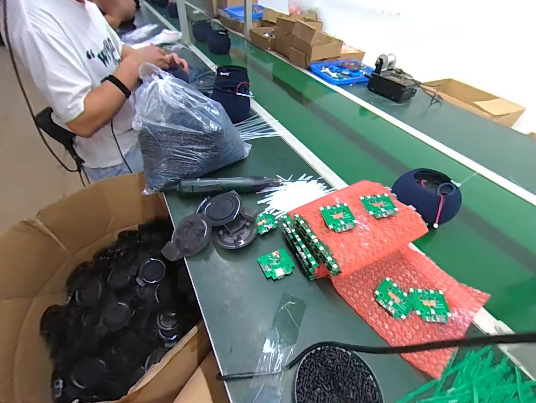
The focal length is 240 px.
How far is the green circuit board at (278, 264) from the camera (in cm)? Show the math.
Opposite edges: (262, 271), (291, 258)
Physical span across the view ≈ 6.1 cm
Apparent span = √((291 − 262)² + (271 − 258)²) = 32 px
Depth = focal length × physical span / apparent span = 240 × 6.1 / 32 = 45.8 cm
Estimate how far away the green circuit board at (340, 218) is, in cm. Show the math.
Opposite edges: (323, 220), (353, 215)
Physical span across the view ≈ 5.3 cm
Apparent span = √((353 − 323)² + (220 − 215)²) = 30 px
Depth = focal length × physical span / apparent span = 240 × 5.3 / 30 = 42.4 cm
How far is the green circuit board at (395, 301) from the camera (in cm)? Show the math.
Opposite edges: (377, 285), (409, 313)
Physical span across the view ≈ 7.4 cm
Apparent span = √((409 − 377)² + (313 − 285)²) = 43 px
Depth = focal length × physical span / apparent span = 240 × 7.4 / 43 = 41.3 cm
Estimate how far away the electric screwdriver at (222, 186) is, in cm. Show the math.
Opposite edges: (175, 185), (281, 184)
Physical span across the view ≈ 25.2 cm
Apparent span = √((281 − 175)² + (185 − 184)²) = 106 px
Depth = focal length × physical span / apparent span = 240 × 25.2 / 106 = 57.1 cm
